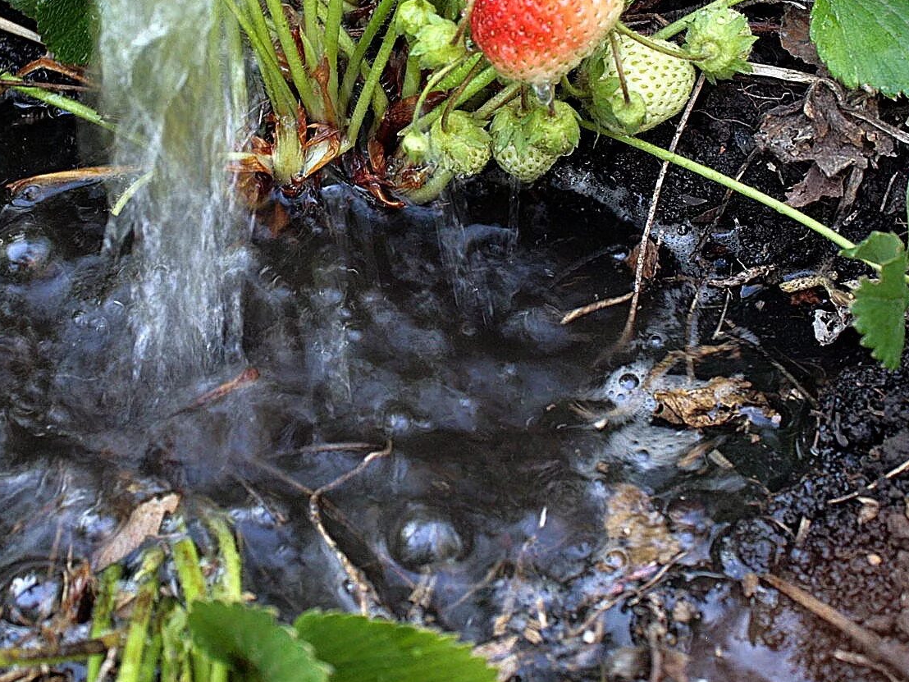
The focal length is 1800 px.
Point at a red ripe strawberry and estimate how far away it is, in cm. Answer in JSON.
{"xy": [542, 8], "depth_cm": 37.1}
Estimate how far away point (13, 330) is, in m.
0.422
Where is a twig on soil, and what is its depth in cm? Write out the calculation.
Pixel: (652, 215)
Edge pixels: (620, 342), (700, 78)
Apparent span = √((700 − 620)² + (342 − 78)²) = 276 px
Physical span ≈ 6.6 cm
Distance = focal length × physical span / apparent span = 1800 × 6.6 / 276 = 43.0 cm
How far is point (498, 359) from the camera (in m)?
0.416
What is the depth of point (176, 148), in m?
0.437
